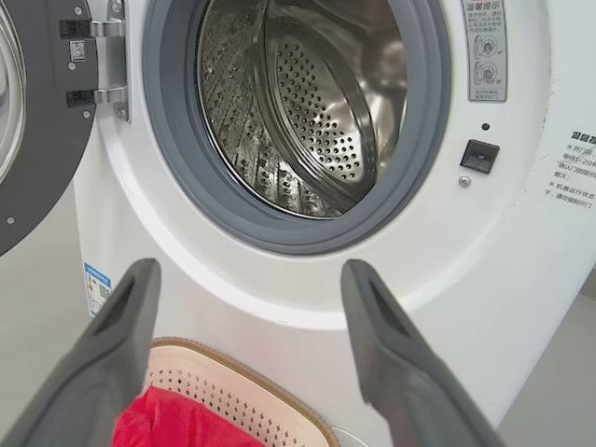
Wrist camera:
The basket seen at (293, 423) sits 20.6 inches from the camera.
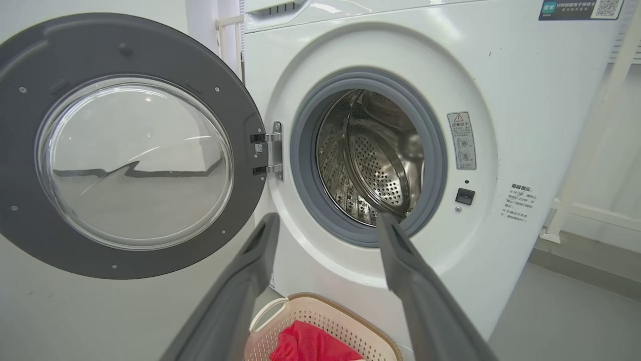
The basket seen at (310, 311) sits 22.7 inches from the camera.
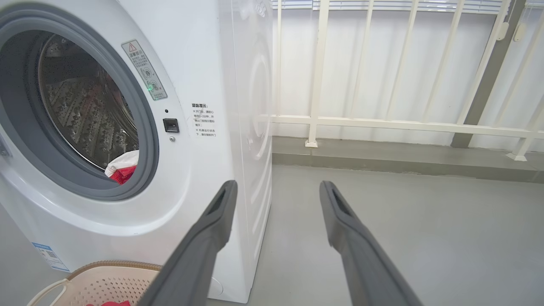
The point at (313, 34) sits 39.6 inches from the camera.
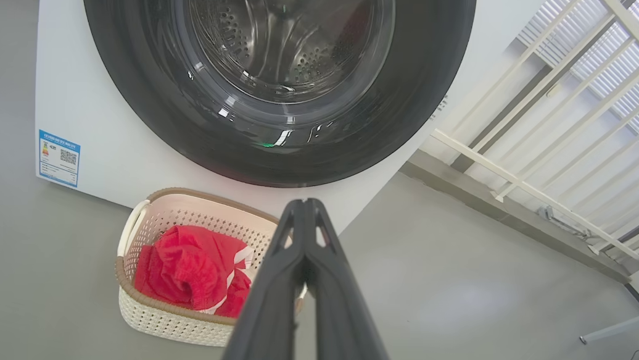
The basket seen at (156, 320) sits 15.6 inches from the camera.
